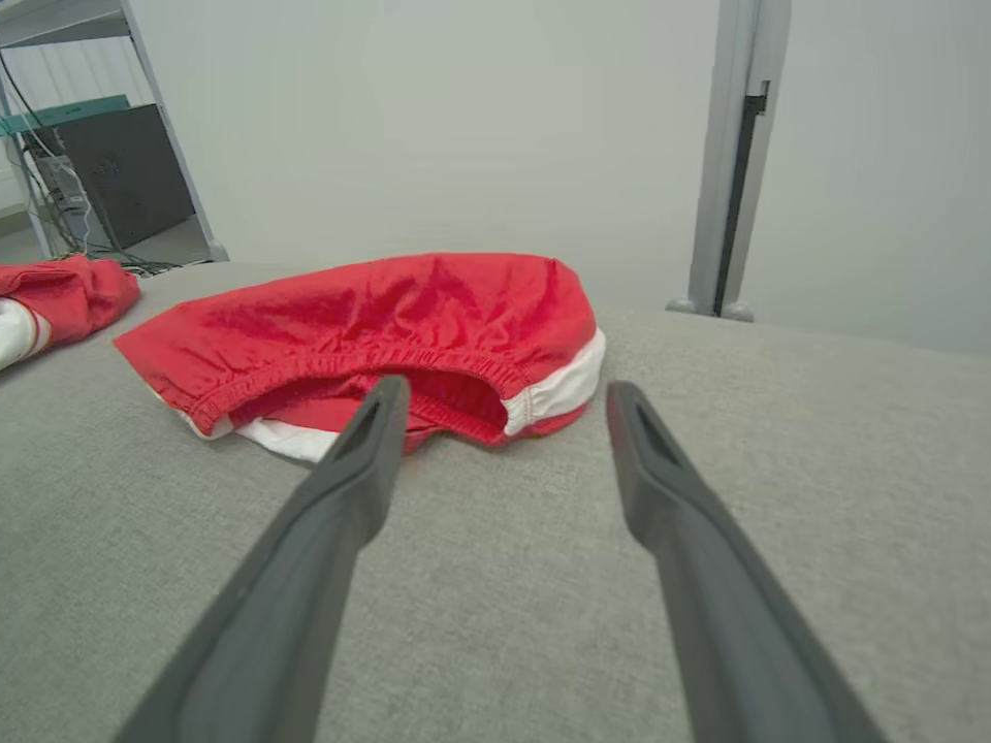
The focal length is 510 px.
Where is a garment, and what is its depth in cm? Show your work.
Pixel: (261, 357)
Edge pixels: (142, 377), (604, 337)
Size in the image = sqrt((604 - 142)^2 + (377 - 337)^2) = 464 px
Real size: about 25.7 cm
Distance from the camera = focal length * real size / size in the image = 510 * 25.7 / 464 = 28.2 cm
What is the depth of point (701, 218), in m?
0.620
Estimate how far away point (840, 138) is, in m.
0.521
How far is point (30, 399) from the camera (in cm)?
34.9
